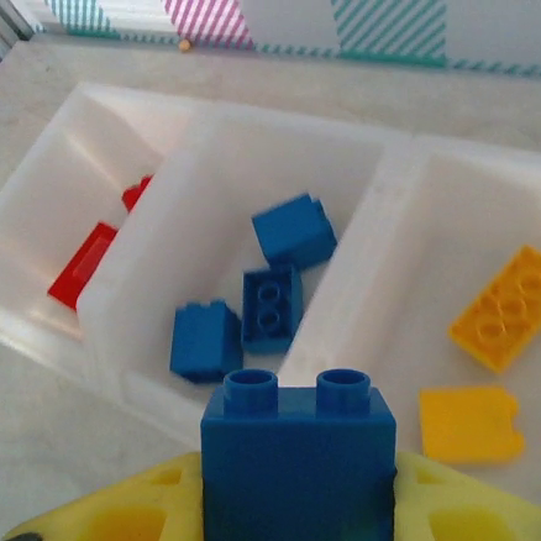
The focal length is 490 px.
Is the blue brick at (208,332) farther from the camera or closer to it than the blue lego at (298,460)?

Farther

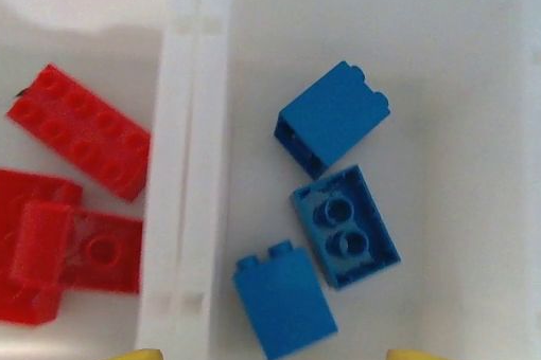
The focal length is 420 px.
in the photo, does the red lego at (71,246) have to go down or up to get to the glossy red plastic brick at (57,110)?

Up

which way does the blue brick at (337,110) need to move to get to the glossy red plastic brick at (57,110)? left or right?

Left

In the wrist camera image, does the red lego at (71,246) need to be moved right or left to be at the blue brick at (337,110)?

Right

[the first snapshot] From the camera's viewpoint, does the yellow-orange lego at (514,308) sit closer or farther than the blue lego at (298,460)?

Farther

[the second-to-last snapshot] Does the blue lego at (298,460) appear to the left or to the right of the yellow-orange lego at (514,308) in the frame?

Left

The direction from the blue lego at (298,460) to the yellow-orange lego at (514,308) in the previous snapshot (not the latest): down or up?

Up

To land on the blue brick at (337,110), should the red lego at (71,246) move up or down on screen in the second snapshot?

Up

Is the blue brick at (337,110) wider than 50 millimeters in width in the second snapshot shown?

No

